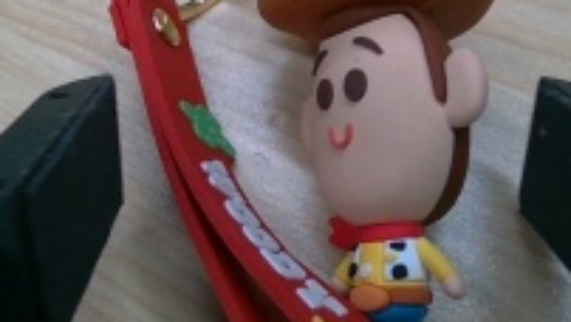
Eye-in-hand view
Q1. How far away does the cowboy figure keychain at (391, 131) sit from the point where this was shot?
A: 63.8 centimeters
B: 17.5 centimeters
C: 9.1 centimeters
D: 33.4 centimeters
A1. C

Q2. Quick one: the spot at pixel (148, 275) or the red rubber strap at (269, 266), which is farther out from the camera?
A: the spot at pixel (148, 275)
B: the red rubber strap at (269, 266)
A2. A

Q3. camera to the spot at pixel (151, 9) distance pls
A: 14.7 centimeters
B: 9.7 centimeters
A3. B

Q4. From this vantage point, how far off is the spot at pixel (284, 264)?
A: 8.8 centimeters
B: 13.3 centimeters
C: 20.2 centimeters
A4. A

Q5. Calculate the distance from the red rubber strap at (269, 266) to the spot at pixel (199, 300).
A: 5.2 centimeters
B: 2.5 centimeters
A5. B

